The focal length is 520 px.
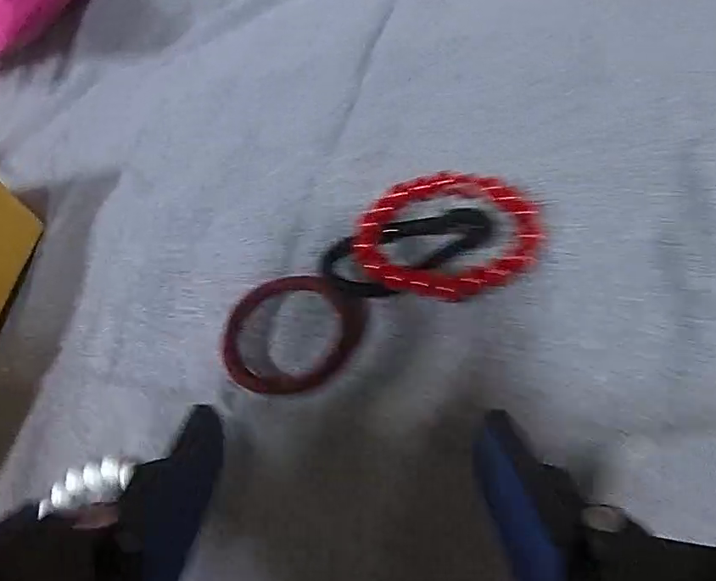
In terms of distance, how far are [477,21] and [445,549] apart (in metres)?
0.28

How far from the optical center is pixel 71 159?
0.35m

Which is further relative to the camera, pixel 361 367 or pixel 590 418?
pixel 361 367

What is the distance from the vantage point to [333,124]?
0.862 feet

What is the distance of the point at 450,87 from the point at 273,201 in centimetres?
10.8

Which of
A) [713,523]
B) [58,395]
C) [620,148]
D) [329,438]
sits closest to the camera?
[713,523]

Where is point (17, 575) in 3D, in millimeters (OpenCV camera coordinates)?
(-56, 48, 63)

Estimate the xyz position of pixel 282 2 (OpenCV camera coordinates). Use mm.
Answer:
(-62, -241, 388)

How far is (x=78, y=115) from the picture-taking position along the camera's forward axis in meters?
0.41

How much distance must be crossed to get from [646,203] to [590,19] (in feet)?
0.49

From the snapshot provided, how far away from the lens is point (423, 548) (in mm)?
142

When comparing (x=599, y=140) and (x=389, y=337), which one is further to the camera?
(x=599, y=140)

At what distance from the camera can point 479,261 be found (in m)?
0.19

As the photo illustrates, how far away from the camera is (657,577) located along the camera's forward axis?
0.06 metres

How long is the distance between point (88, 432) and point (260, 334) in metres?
0.09

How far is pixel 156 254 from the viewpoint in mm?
250

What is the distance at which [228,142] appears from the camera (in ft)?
0.94
